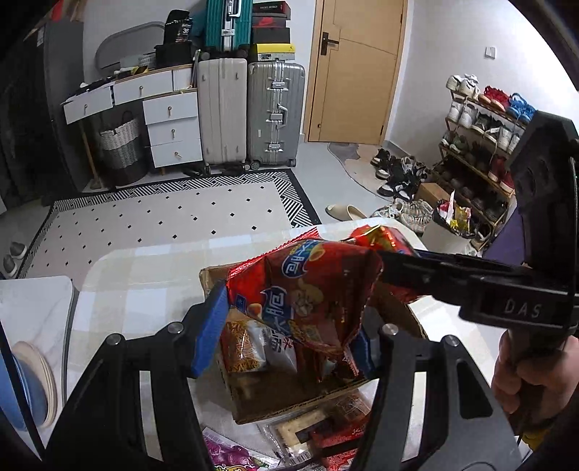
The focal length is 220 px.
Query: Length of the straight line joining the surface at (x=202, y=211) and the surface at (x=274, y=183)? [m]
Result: 0.6
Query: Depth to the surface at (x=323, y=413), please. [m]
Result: 0.2
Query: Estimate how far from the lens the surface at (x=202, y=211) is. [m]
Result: 1.4
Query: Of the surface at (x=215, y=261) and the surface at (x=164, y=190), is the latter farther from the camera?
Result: Yes.
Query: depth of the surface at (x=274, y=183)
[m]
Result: 1.7
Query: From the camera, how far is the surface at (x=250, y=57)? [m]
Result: 1.3
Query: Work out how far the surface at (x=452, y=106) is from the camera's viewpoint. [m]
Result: 1.2
